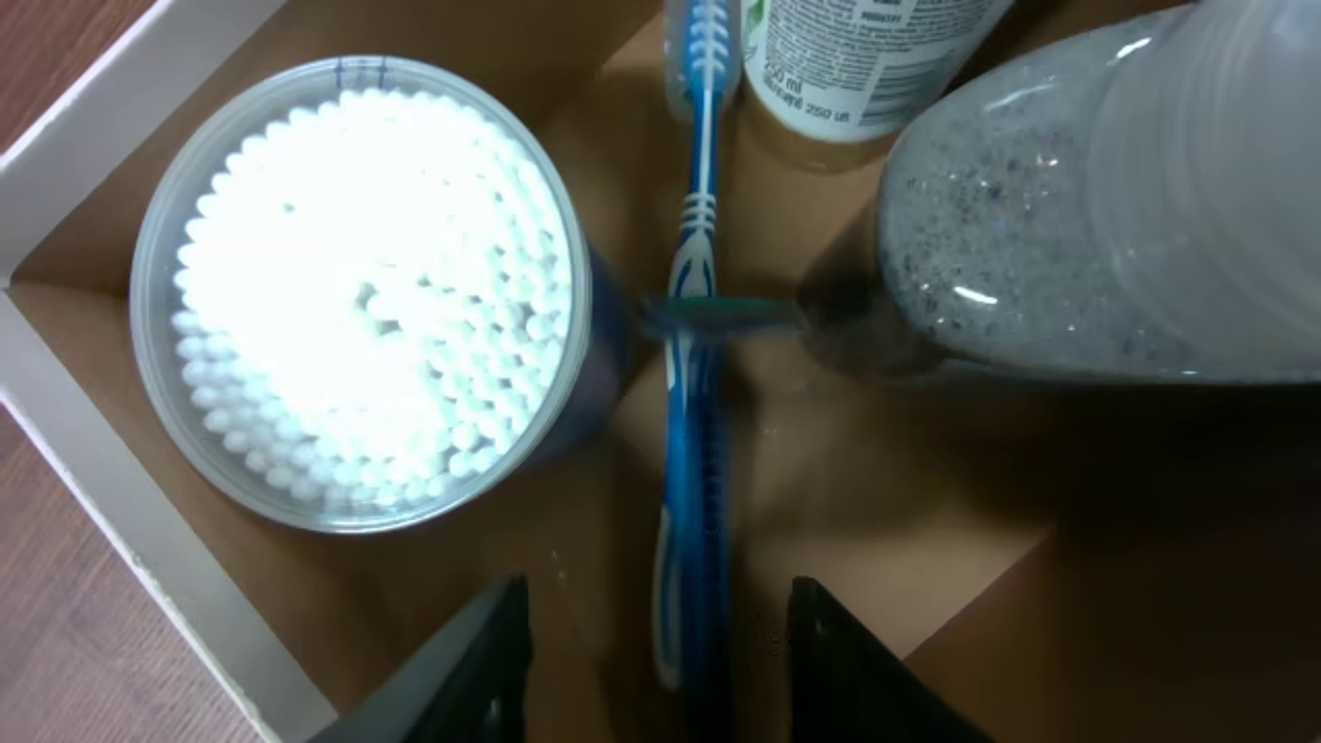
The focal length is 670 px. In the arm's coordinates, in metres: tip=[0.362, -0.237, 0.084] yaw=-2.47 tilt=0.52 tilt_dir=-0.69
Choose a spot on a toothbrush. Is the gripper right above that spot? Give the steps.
Toothbrush: pixel (690, 595)
Going straight down, the gripper lands at: (696, 517)
Offset right in the image ≈ -0.002 m
Offset up in the image ≈ -0.020 m
Image right, in the arm's axes = (cos(yaw), sin(yaw)) = (cos(-2.47), sin(-2.47)) = (-0.783, -0.622)
Image up, in the arm's axes = (-sin(yaw), cos(yaw)) = (0.622, -0.783)
Move = offset right × image right + offset up × image up = -0.002 × (-0.783, -0.622) + (-0.020) × (0.622, -0.783) = (-0.011, 0.017) m
Target = tip + move = (0.362, -0.237) + (-0.011, 0.017) = (0.351, -0.220) m
Distance to move = √((-0.011)² + 0.017²) = 0.02025 m
Lined up (within 0.02 m)? 0.02025 ≥ 0.02, so no
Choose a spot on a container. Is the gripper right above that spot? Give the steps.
Container: pixel (153, 289)
Going straight down, the gripper lands at: (696, 517)
Offset right in the image ≈ -0.091 m
Offset up in the image ≈ 0.049 m
Image right, in the arm's axes = (cos(yaw), sin(yaw)) = (cos(-2.47), sin(-2.47)) = (-0.783, -0.622)
Image up, in the arm's axes = (-sin(yaw), cos(yaw)) = (0.622, -0.783)
Move = offset right × image right + offset up × image up = -0.091 × (-0.783, -0.622) + 0.049 × (0.622, -0.783) = (0.102, 0.018) m
Target = tip + move = (0.362, -0.237) + (0.102, 0.018) = (0.464, -0.219) m
Distance to move = √(0.102² + 0.018²) = 0.104 m
Lined up (within 0.02 m)? 0.104 ≥ 0.02, so no
